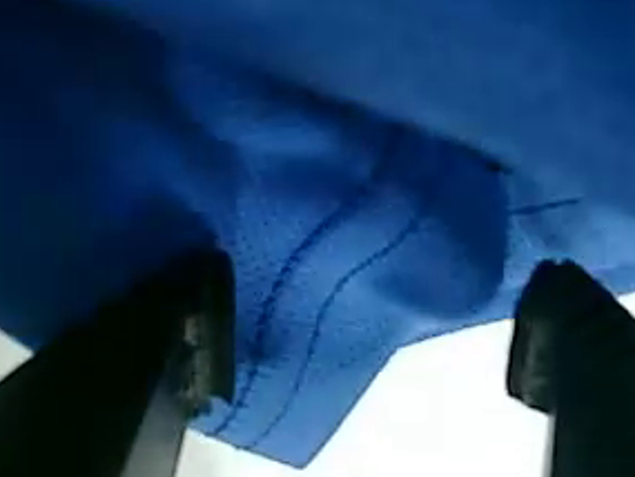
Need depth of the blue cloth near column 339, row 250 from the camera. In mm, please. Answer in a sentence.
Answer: The blue cloth near column 339, row 250 is at a depth of 144 millimeters.
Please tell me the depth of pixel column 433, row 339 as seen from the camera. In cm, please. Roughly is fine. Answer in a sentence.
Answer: The z-distance from the camera to pixel column 433, row 339 is 17 centimeters.
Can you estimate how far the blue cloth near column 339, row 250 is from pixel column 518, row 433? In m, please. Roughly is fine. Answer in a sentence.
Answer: The vector from pixel column 518, row 433 to the blue cloth near column 339, row 250 has a length of 0.06 meters.
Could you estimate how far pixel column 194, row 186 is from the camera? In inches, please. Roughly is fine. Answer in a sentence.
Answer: The distance from the camera to pixel column 194, row 186 is 6 inches.
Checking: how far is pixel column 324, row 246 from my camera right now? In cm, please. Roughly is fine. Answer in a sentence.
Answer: From the viewpoint of this photo, pixel column 324, row 246 is 14 centimeters away.
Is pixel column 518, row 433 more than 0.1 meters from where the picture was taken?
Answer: yes
